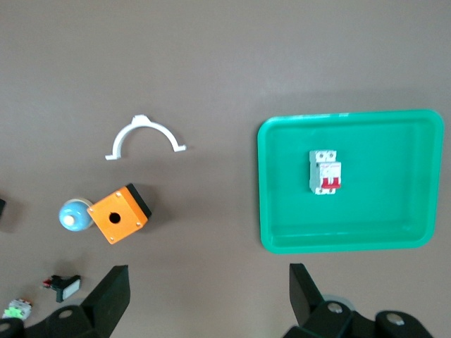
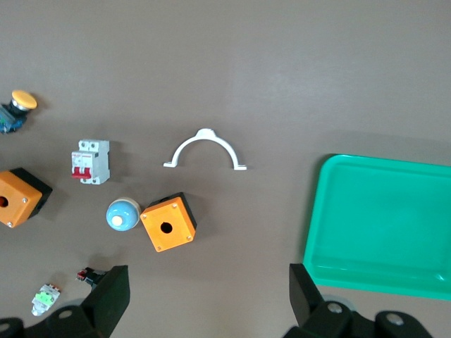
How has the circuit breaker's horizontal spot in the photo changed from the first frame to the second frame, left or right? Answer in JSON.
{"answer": "left"}
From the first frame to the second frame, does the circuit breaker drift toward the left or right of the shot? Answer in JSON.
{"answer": "left"}
